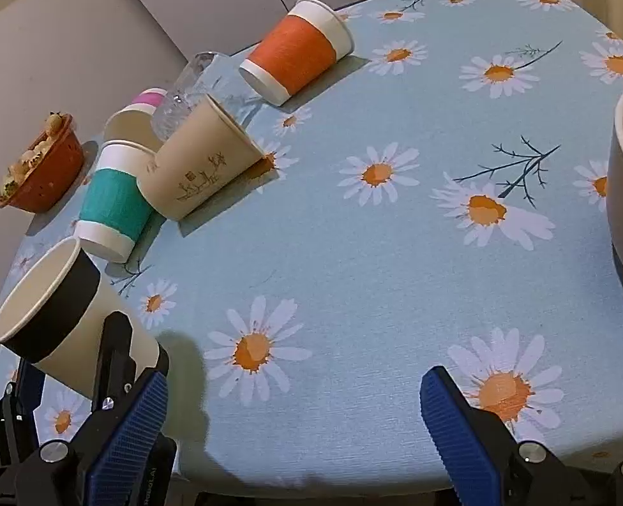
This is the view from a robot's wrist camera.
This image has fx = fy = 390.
Prompt: Pixel (147, 402) — depth? Don't use digits.
Response: ninety-six millimetres

Prompt: Is pixel (166, 240) less than 100 millimetres from the camera? Yes or no?
Response: no

Prompt: Let me know the depth of pixel (2, 272). Don't use digits.
Response: six hundred seventy-six millimetres

Prompt: Depth of pixel (536, 120) from the viewer? Don't use digits.
Response: two hundred fourteen millimetres

Prompt: Estimate the distance from the camera to pixel (373, 144). Don't use digits.
Response: two hundred sixty-four millimetres

Prompt: camera to pixel (238, 263) distance pls
Don't use digits.
Response: two hundred fifty-seven millimetres

Prompt: Give the 3D distance separating pixel (238, 263) and pixel (373, 144). Don't use digits.
Response: one hundred twenty-four millimetres

